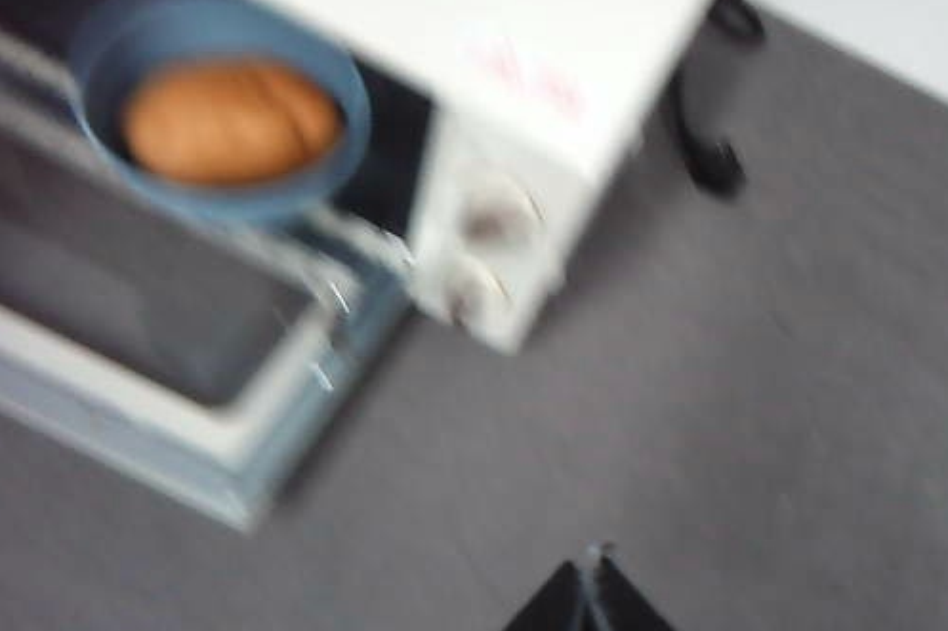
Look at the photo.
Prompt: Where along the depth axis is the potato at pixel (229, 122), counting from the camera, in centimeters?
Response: Roughly 36.8 cm.

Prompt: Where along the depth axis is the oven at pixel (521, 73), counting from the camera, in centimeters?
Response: Roughly 34.4 cm.

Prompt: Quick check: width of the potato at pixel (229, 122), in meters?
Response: Roughly 0.054 m.

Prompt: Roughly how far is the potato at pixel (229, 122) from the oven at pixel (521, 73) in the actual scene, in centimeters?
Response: Roughly 12.9 cm.

